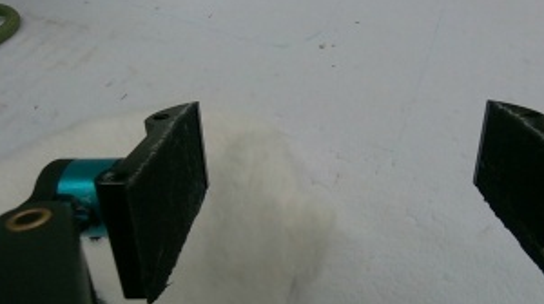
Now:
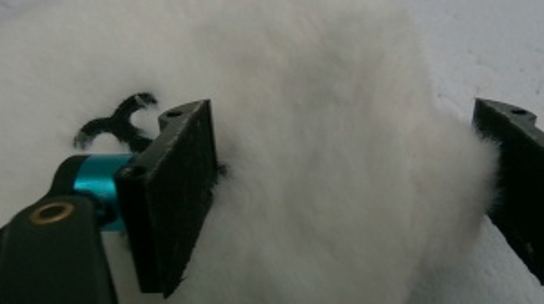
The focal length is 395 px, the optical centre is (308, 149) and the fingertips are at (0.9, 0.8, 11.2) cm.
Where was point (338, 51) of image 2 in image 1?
[237, 155]
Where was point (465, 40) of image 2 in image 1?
[327, 144]
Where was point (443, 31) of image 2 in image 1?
[312, 139]
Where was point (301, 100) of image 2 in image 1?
[214, 189]
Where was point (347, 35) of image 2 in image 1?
[243, 144]
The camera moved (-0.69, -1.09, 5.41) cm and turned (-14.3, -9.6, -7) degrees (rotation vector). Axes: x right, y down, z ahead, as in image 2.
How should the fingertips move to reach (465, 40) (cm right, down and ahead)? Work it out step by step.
In image 1: (327, 144)
Lens distortion: small
With the camera's turn undone = (327, 144) rotated by (14.3, 9.6, 7) degrees = (403, 48)
Parallax in x = 403 − 465 = -62 px
Pixels from centre = 403 − 308 = 95 px
Depth = (focal length × move right − pixels from centre × move ahead) ÷ parallax = (395 × (-0.69) − 95 × 5.41) ÷ (-62) = (-272.55 − 513.95) ÷ (-62) = -786.5 ÷ (-62) = 12.7 cm
Right of the camera = (x − centre x) × depth ÷ focal length = (465 − 308) × 12.7 ÷ 395 = 5.0 cm
Down from the camera = (y − centre y) × depth ÷ focal length = (40 − 149) × 12.7 ÷ 395 = -3.5 cm
Offset = (right, down, depth) − fingertips = (5.0, -3.5, 12.7) − (0.9, 0.8, 11.2) = (4.1, -4.3, 1.5) cm
Is that point where the fingertips would close? no
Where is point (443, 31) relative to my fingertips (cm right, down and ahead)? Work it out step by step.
In image 1: (312, 139)
Lens distortion: small
With the camera's turn undone = (312, 139) rotated by (14.3, 9.6, 7) degrees = (388, 41)
Parallax in x = 388 − 443 = -55 px
Pixels from centre = 388 − 308 = 80 px
Depth = (focal length × move right − pixels from centre × move ahead) ÷ parallax = (395 × (-0.69) − 80 × 5.41) ÷ (-55) = (-272.55 − 432.8) ÷ (-55) = -705.35 ÷ (-55) = 12.8 cm
Right of the camera = (x − centre x) × depth ÷ focal length = (443 − 308) × 12.8 ÷ 395 = 4.4 cm
Down from the camera = (y − centre y) × depth ÷ focal length = (31 − 149) × 12.8 ÷ 395 = -3.8 cm
Offset = (right, down, depth) − fingertips = (4.4, -3.8, 12.8) − (0.9, 0.8, 11.2) = (3.5, -4.6, 1.6) cm
Is that point where the fingertips would close? no
